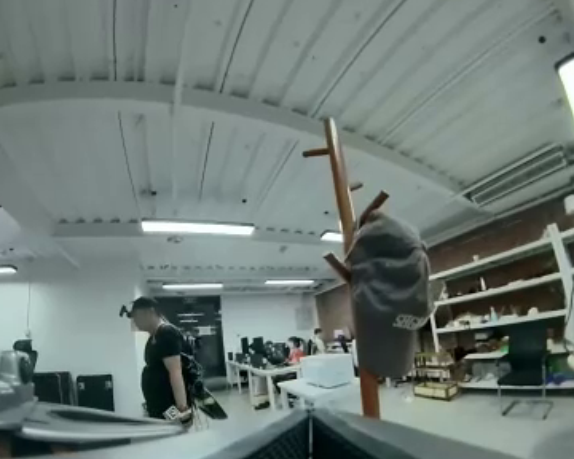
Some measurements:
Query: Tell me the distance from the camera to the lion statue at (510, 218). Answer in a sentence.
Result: I can't tell, because I don't see any lion statue.
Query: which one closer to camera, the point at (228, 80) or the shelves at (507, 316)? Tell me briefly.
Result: the point at (228, 80)
